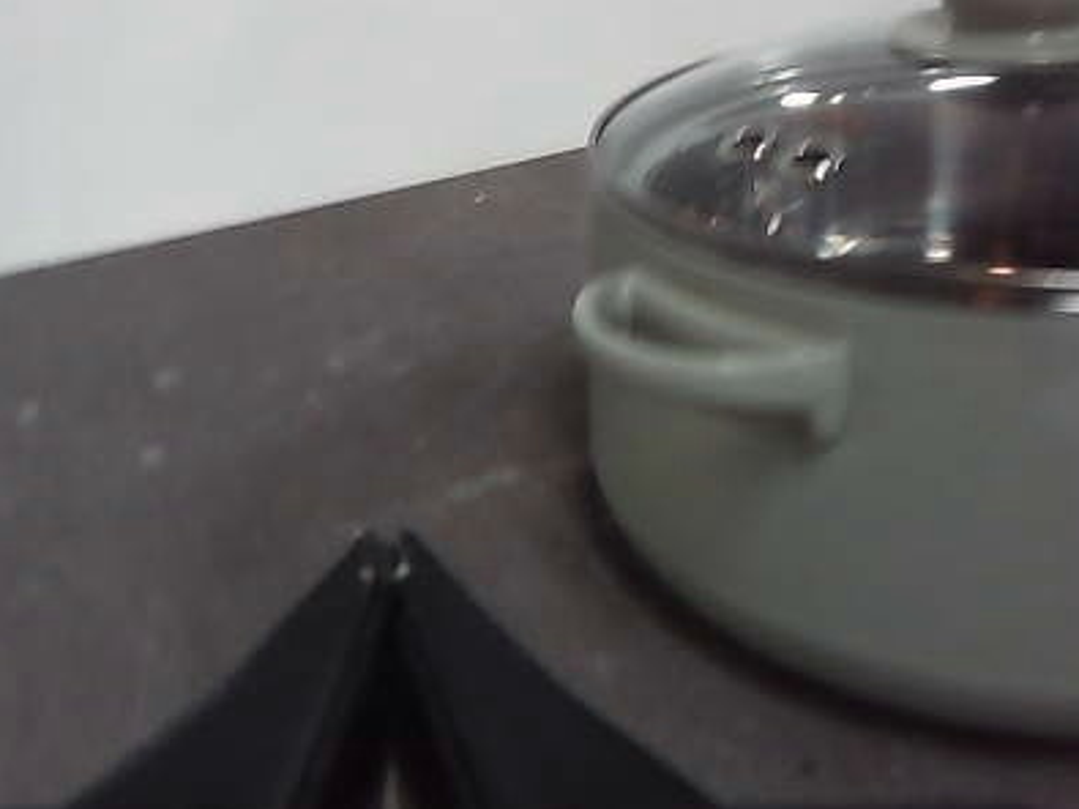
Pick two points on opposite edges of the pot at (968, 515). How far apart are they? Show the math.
True size ≈ 18.8 cm
Edges: (905, 17), (905, 711)
Size in pixels = 711 − 17 = 694 px
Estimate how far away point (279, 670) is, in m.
0.098
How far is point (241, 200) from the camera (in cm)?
77.2
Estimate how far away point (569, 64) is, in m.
0.806
